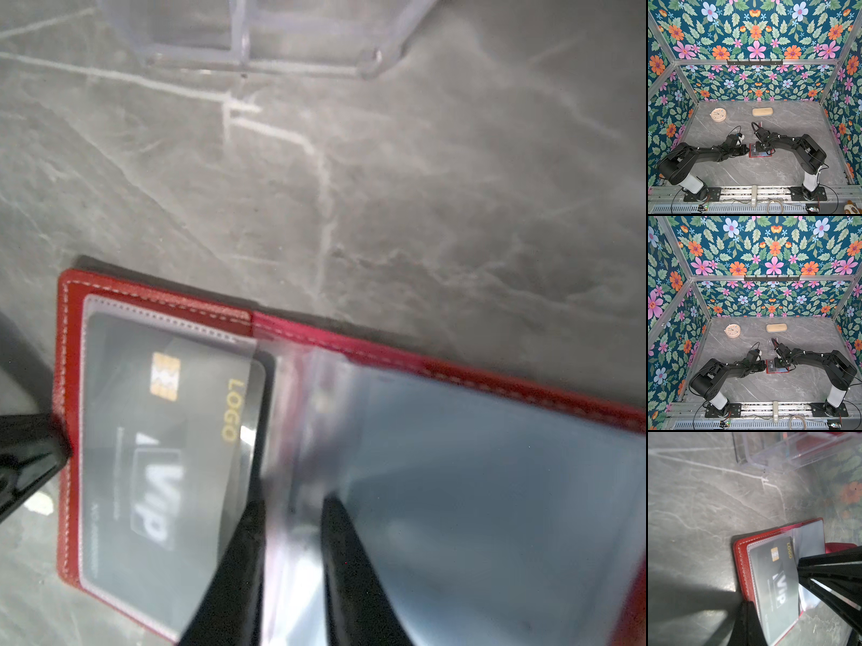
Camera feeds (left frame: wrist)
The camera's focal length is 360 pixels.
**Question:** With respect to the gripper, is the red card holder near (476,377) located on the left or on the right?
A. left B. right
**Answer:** B. right

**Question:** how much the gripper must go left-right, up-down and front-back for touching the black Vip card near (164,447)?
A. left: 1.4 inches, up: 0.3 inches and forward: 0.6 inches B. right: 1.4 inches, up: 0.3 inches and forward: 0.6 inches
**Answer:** A. left: 1.4 inches, up: 0.3 inches and forward: 0.6 inches

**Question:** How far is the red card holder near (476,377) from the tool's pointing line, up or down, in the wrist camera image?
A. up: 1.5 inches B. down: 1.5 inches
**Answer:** A. up: 1.5 inches

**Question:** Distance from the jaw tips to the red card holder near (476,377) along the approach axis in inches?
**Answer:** 0.2 inches

